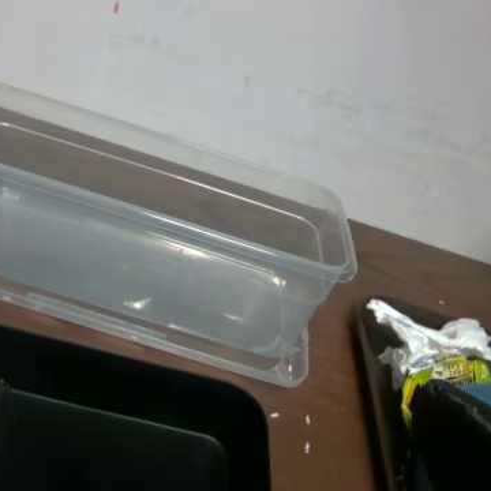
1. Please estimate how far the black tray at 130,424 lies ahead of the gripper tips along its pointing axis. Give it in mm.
119 mm
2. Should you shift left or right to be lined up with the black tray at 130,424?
Left
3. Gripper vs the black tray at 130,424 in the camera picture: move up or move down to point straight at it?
Down
